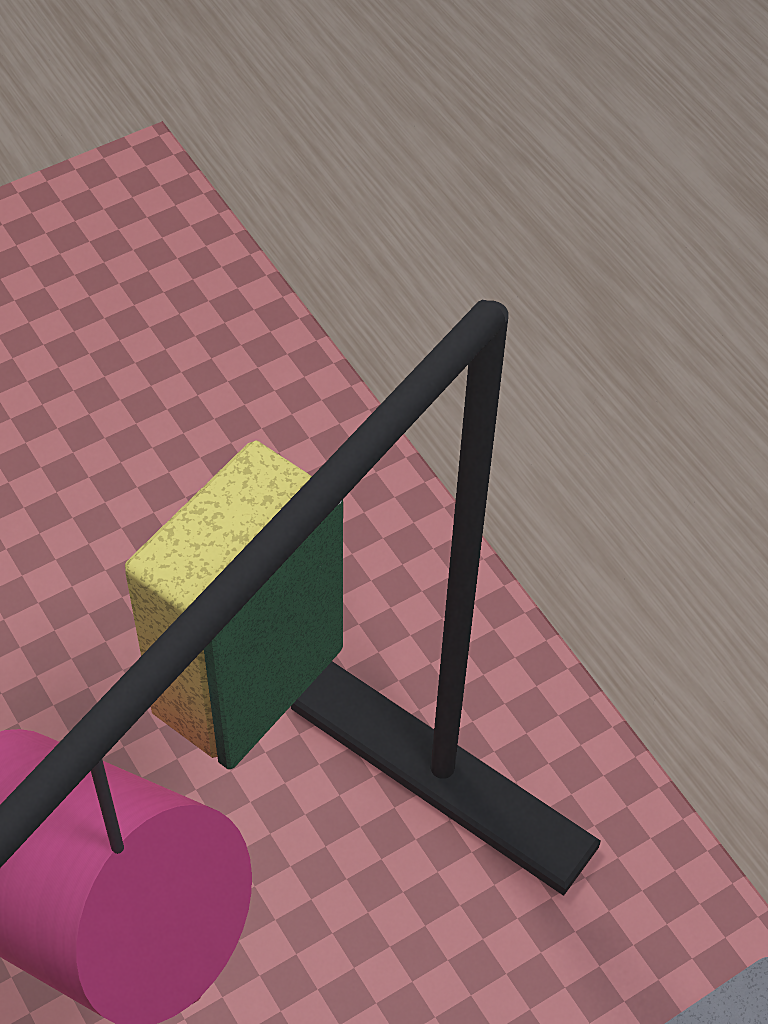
Would the mug at pixel (126,903) be farther from the viewpoint than the point at (400,763)?
A) No
B) Yes

A)

As seen in the photo, which lies farther from the camera: the point at (350,47) or the sponge at pixel (265,626)?
A) the sponge at pixel (265,626)
B) the point at (350,47)

B)

how far away is the point at (285,687) from the camera in this shot
A) 1222 mm
B) 595 mm

B)

How far do you reckon the point at (587,347) is from the sponge at pixel (265,626)?
A) 2796 mm
B) 1633 mm

B)

Is the point at (587,347) farther from the camera than the point at (255,556)?
A) No
B) Yes

B)

does the camera sit more than 970 mm from the point at (193,601)
A) No
B) Yes

A)

